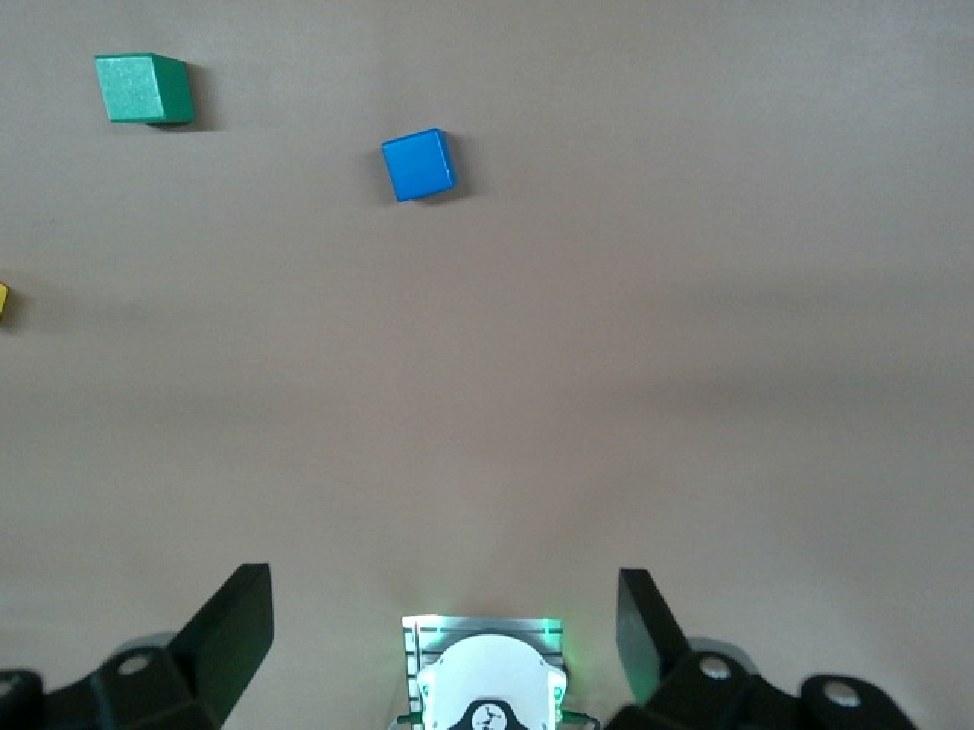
> Which way, up or down in its own camera frame, should the end effector shift to point directly at the blue block? Tell me briefly.
That's a move up.
> Sideways adjustment for the blue block? No need to be exact. Tell me briefly.
2 inches left, roughly.
> Would the gripper still be short of the blue block after advancing 5.8 inches in the direction it points? Reply YES or NO.
YES
